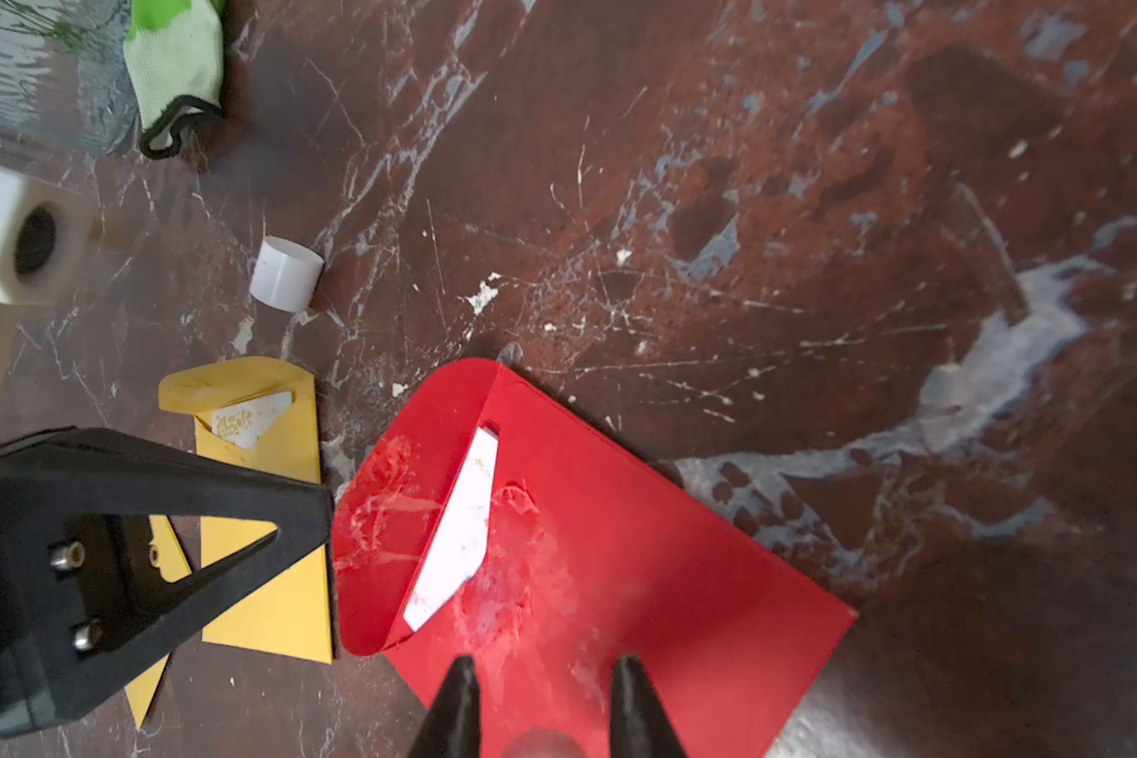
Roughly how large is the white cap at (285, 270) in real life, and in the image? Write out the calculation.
Physical size: about 2.7 cm
Opposite edges: (272, 308), (296, 243)
Apparent size = sqrt((296 - 272)^2 + (308 - 243)^2) = 69 px
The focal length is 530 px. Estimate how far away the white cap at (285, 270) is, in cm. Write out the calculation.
Distance = focal length * physical size / apparent size = 530 * 2.7 / 69 = 20.7 cm
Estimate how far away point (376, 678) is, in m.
0.200
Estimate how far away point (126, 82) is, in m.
0.354
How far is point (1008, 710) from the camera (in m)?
0.100
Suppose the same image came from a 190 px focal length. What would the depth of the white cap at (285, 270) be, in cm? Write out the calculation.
Distance = focal length * physical size / apparent size = 190 * 2.7 / 69 = 7.4 cm
